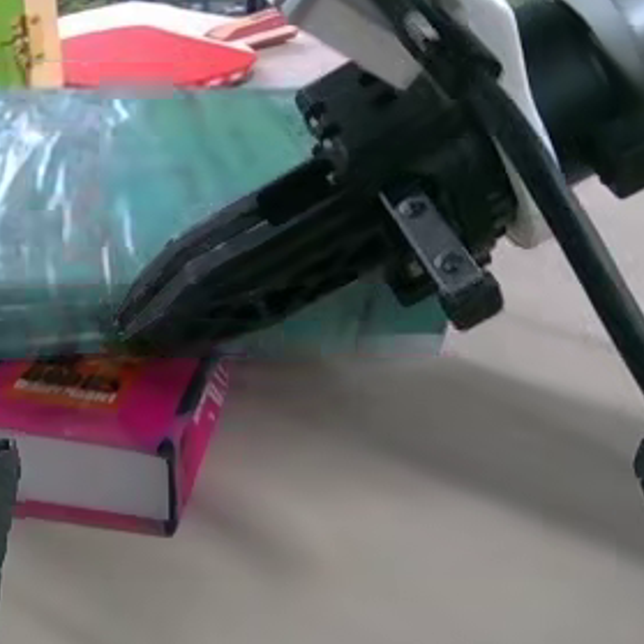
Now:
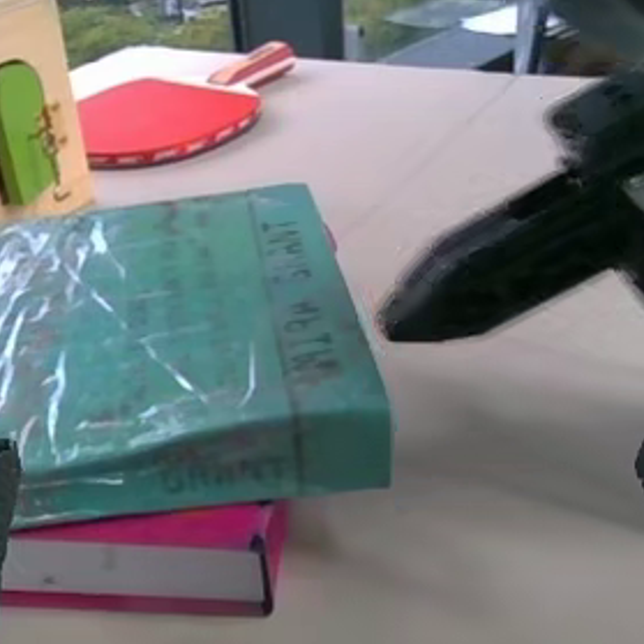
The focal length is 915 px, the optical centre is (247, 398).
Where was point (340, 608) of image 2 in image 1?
[249, 529]
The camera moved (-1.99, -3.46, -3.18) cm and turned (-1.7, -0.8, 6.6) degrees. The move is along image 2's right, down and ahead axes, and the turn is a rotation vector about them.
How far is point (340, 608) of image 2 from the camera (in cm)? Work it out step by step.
Match in image 1: (249, 529)
Lens distortion: small
Corrected for the turn = (249, 529) rotated by (1.7, 0.8, -6.6) degrees = (275, 500)
Disparity in y = 500 - 608 = -108 px
Pixels from centre = 500 - 398 = 102 px
Depth = (focal length * move down - pixels from centre * move ahead) / disparity = (915 * (-3.46) - 102 * (-3.18)) / (-108) = (-3165.9 - (-324.36)) / (-108) = -2841.54 / (-108) = 26.3 cm
